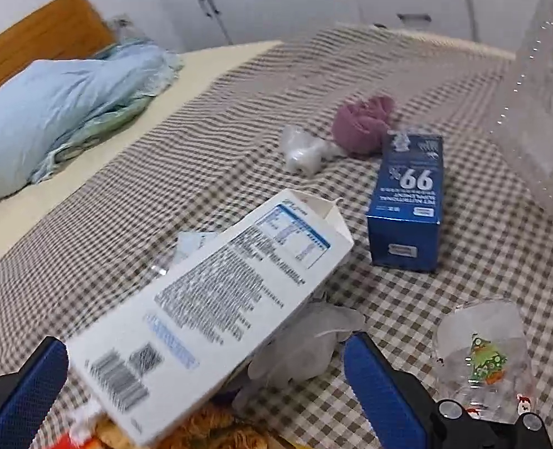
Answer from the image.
Need to know the nearer one: the white milk carton at pixel column 210, row 309 or the blue quilt at pixel column 15, row 147.
white milk carton
Out of the purple cloth ball at pixel column 363, row 122 and pixel column 161, row 128, which is closer in?
purple cloth ball at pixel column 363, row 122
Please report the distance between the lens and the small white plastic wad at pixel column 302, row 150. Use metres. Just the number.
0.411
